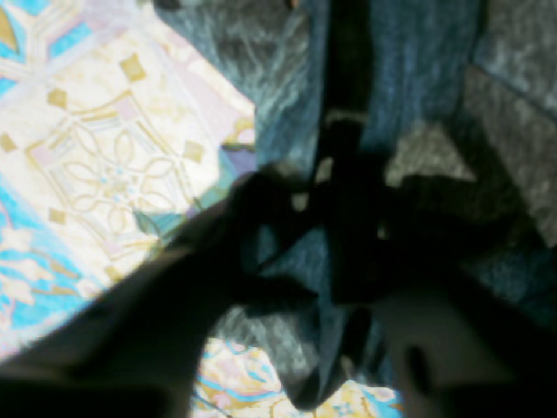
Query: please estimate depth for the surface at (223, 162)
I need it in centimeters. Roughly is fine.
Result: 12 cm
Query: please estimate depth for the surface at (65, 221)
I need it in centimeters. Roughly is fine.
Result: 16 cm
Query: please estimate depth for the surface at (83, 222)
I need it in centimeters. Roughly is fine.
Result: 15 cm
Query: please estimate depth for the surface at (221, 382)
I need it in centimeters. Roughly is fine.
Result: 18 cm
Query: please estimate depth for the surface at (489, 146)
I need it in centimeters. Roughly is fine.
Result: 8 cm
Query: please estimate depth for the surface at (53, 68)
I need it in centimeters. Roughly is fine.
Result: 12 cm
